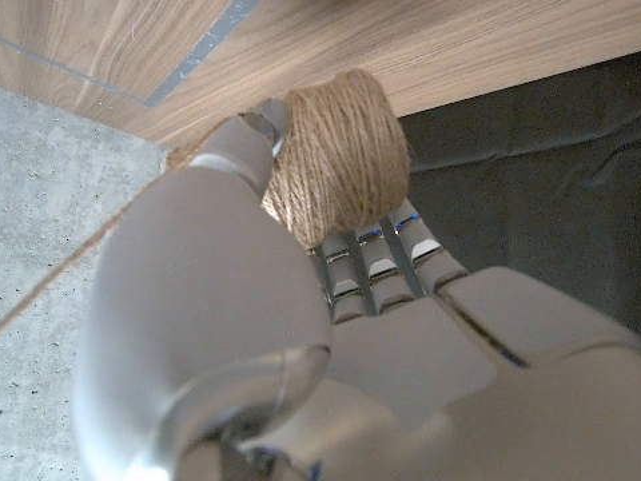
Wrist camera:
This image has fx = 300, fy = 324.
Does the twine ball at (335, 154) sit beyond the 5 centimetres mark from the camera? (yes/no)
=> yes
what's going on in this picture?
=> a grey robot hand is holding a roll of brown twine next to a wood-grain surface, with a speckled grey surface on the left and dark fabric on the right.
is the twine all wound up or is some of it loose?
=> most of it is wound up, but a loose strand trails off to the left.
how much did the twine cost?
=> i can't tell the price of the twine from the photo.
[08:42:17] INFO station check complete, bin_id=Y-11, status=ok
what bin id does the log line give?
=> it's Y-11
